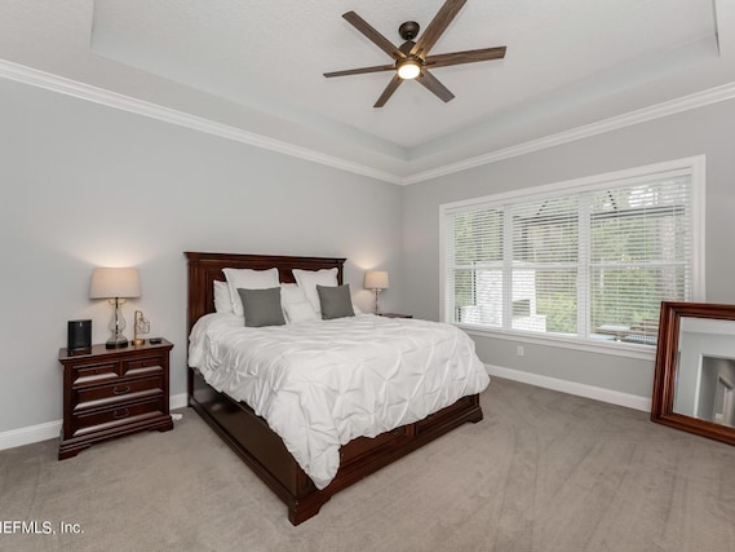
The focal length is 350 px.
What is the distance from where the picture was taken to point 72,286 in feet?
8.82

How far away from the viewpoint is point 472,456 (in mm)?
2418

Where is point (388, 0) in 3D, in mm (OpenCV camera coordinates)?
(126, -1735, 2192)

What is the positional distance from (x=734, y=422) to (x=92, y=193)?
5294 millimetres

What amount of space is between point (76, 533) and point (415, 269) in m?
4.50

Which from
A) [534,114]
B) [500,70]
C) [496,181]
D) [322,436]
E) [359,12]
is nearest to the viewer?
[322,436]

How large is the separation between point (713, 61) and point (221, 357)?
418 cm

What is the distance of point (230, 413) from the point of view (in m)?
2.42

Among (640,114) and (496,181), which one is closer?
(640,114)

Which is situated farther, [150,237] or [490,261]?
[490,261]

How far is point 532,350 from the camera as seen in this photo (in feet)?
13.5

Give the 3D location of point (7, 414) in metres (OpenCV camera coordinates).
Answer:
(-2.63, 1.01, 2.42)

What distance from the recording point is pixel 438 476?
2.18 meters

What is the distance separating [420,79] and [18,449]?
3874 mm

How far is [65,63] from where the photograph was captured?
8.04ft

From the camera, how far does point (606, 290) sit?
365cm

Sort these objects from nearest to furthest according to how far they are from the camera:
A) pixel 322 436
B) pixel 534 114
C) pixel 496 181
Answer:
pixel 322 436
pixel 534 114
pixel 496 181

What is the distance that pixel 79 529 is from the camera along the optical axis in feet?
5.39

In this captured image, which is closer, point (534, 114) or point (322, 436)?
point (322, 436)

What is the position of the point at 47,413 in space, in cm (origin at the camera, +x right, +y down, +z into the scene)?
(-247, 106, 257)

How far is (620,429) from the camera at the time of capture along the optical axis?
2.89 m

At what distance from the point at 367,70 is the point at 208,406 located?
284 centimetres

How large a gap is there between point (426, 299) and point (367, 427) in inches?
131
